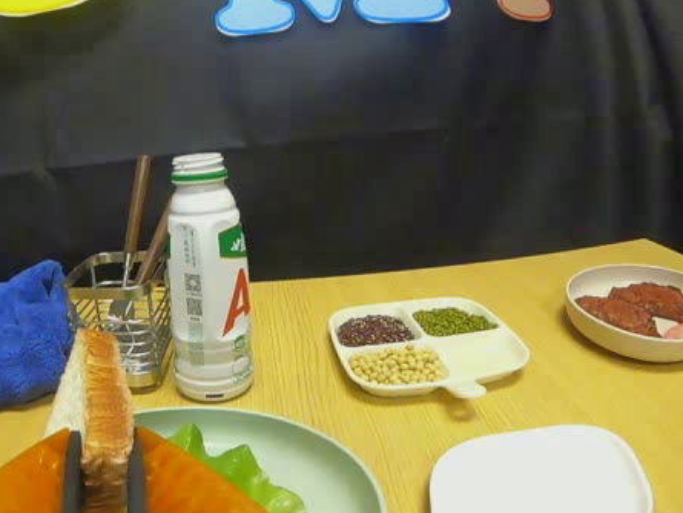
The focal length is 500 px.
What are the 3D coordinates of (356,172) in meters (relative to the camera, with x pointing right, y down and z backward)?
(0.027, -0.137, -0.738)

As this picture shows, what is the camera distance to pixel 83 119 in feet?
2.055

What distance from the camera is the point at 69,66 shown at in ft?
1.969

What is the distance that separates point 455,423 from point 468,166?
528 mm

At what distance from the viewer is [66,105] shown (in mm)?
614

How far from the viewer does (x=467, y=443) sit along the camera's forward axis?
0.314 metres

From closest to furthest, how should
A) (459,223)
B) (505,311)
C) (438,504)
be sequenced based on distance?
1. (438,504)
2. (505,311)
3. (459,223)

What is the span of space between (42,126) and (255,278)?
41.7 centimetres

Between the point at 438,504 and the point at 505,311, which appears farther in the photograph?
the point at 505,311

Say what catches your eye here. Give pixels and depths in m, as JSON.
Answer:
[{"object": "plate", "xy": [339, 476], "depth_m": 0.264}]

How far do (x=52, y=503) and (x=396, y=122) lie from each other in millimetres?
721

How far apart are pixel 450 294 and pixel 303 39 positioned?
1.435 ft

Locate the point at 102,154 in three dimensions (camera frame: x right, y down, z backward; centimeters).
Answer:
(-33.5, -17.1, -64.7)

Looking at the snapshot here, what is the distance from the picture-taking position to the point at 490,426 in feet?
1.130

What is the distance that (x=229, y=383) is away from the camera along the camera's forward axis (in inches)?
14.89

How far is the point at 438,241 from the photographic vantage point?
803 millimetres

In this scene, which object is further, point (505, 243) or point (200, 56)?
point (505, 243)

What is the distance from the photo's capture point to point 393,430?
1.126 ft
